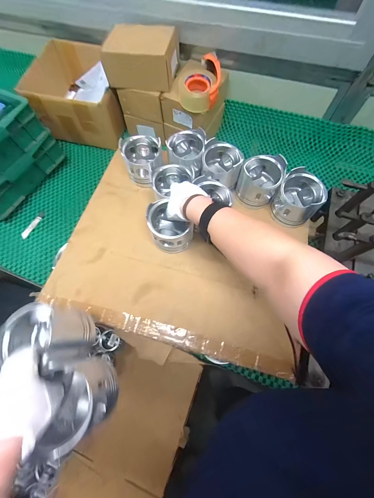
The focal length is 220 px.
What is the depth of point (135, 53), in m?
0.609
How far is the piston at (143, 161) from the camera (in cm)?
59.4
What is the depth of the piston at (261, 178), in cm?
56.1
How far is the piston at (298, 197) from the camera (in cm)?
53.2
